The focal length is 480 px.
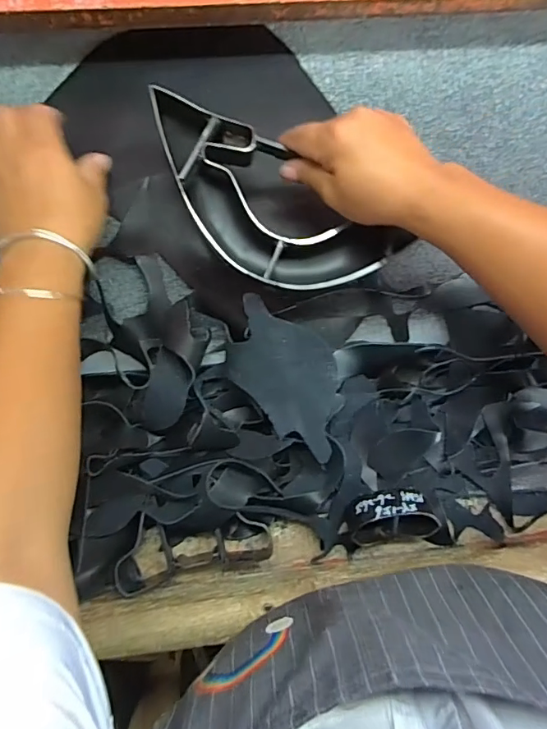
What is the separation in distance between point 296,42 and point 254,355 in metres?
0.32

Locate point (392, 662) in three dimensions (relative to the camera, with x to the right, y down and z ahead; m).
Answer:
(0.051, 0.129, 0.210)

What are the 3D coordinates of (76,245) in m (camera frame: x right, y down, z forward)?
(-0.146, -0.089, 0.358)

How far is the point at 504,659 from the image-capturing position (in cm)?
22.6

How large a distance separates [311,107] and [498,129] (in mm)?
190

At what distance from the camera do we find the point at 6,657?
0.729 feet

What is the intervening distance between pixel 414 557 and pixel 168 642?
0.22 meters

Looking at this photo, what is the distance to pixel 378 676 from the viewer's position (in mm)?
203

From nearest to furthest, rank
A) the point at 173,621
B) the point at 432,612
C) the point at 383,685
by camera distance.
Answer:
1. the point at 383,685
2. the point at 432,612
3. the point at 173,621

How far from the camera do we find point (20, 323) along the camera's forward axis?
0.33 metres

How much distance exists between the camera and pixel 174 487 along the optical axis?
413 millimetres

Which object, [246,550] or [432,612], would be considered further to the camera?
[246,550]

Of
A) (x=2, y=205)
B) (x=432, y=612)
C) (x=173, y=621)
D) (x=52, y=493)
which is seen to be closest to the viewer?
(x=432, y=612)

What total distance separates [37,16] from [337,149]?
0.918ft

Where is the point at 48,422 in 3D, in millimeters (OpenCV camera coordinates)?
(-151, 39, 327)

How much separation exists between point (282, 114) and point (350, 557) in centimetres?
41.8

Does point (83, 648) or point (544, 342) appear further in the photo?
point (544, 342)

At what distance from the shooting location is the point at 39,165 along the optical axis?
35.5 centimetres

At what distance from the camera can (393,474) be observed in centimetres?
44.6

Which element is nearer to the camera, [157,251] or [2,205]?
[2,205]

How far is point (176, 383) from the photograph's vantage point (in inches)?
16.04

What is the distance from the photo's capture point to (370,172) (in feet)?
1.09

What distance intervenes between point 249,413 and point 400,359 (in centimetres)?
15.4
